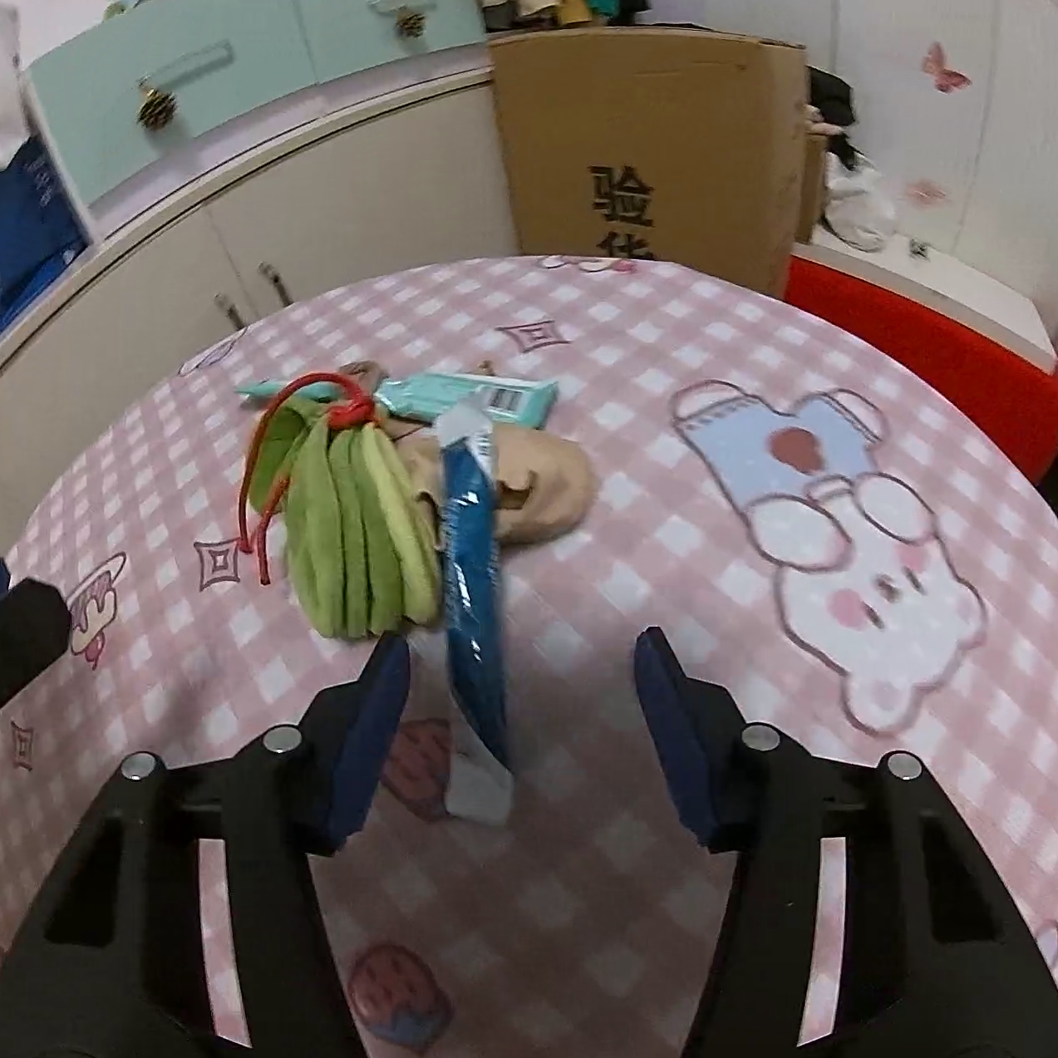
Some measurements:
I'm about to grab the blue wrapper. How wide is it?
=> 0.5 in.
Along the viewing direction, how far away is the plastic bag at (858, 210)?
=> 30.6 in.
